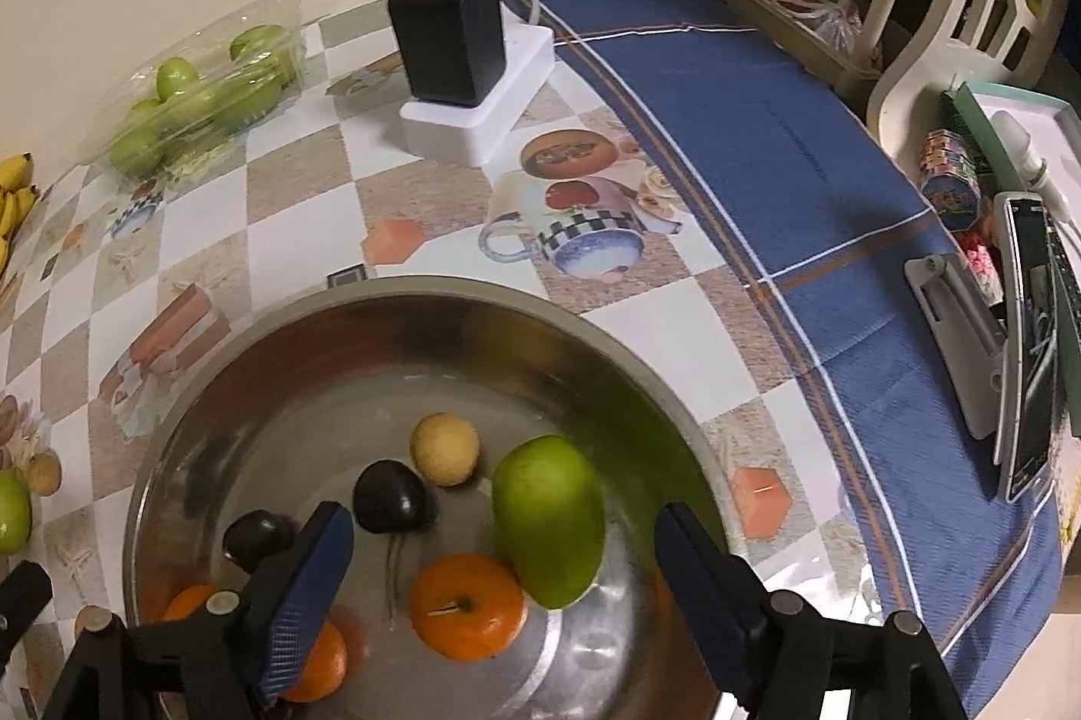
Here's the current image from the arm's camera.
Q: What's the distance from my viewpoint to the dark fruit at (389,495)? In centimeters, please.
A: about 15.0 cm
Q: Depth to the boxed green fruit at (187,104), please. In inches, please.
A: about 8.2 in
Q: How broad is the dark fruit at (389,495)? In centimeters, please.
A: about 2.6 cm
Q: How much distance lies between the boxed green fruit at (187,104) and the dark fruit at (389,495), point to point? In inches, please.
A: about 10.9 in
